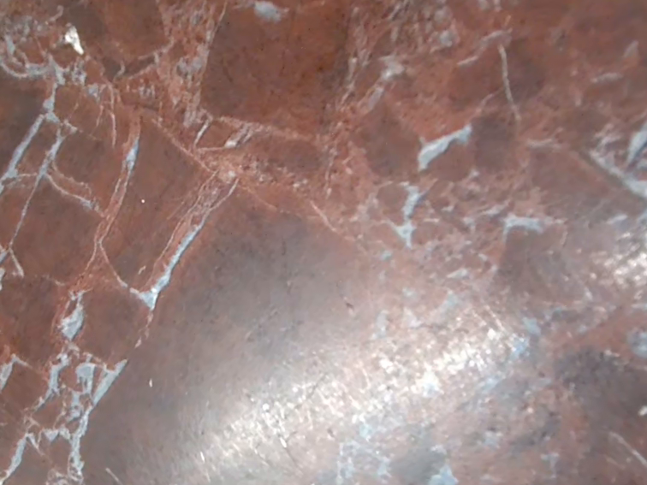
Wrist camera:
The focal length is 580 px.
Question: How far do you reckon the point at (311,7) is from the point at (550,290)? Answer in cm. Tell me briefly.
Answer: Approximately 9.6 cm.

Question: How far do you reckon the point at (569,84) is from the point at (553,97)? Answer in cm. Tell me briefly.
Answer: Approximately 0.4 cm.

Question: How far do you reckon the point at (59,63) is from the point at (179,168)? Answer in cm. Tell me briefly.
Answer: Approximately 4.4 cm.

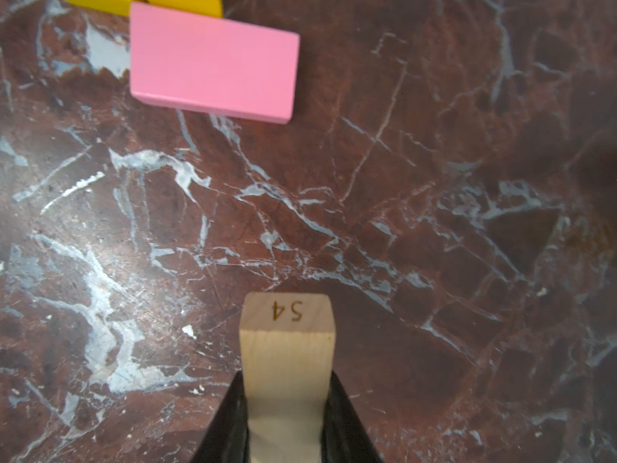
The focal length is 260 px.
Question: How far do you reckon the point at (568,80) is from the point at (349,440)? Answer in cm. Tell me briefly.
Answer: Approximately 19.4 cm.

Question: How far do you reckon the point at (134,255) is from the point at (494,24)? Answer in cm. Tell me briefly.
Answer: Approximately 20.0 cm.

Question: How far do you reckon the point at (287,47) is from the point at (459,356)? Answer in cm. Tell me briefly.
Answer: Approximately 18.6 cm.

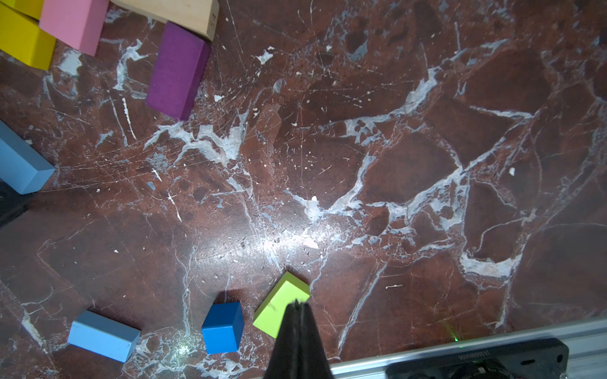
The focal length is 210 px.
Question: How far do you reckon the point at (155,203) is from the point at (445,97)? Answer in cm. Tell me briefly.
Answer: Approximately 27.9 cm.

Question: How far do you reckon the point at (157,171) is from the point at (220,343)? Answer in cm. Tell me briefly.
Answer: Approximately 16.2 cm.

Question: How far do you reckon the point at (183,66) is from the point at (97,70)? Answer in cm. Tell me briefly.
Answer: Approximately 8.0 cm.

